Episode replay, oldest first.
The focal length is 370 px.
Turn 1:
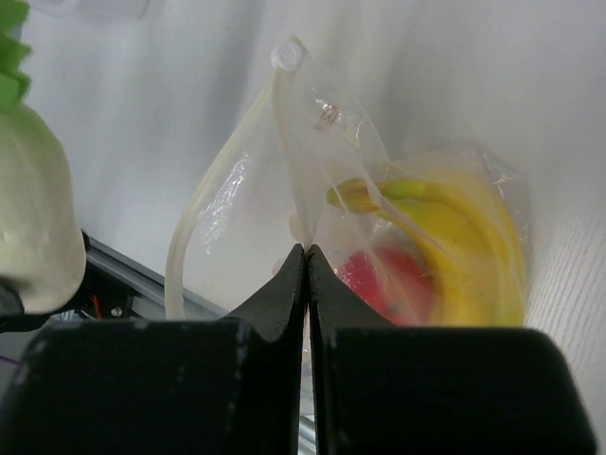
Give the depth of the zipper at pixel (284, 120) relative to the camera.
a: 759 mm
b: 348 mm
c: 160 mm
b
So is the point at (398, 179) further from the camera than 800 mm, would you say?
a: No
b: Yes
a
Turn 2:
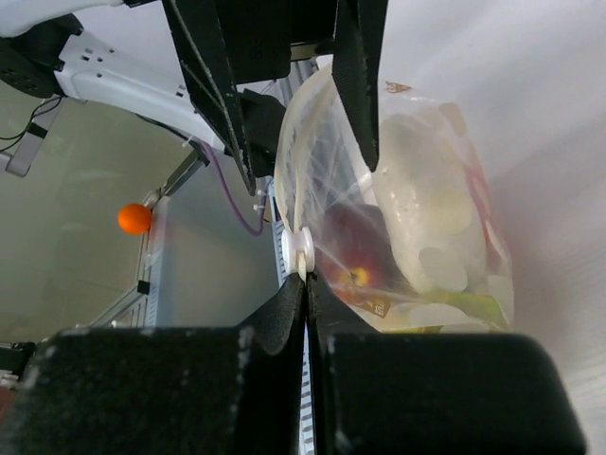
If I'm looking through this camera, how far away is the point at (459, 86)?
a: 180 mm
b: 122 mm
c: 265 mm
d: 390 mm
d
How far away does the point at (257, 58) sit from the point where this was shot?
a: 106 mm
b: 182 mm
b
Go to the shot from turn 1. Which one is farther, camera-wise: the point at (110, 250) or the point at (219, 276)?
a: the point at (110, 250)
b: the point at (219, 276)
a
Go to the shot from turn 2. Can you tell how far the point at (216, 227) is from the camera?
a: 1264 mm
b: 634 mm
b
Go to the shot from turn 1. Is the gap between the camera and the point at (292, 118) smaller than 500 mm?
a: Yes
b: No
a
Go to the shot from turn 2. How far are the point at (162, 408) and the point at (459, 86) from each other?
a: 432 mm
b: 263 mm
a
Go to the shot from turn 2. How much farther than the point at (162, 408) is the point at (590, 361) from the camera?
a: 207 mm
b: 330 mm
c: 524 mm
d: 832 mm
a
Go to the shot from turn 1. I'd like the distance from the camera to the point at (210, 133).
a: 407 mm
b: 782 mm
a
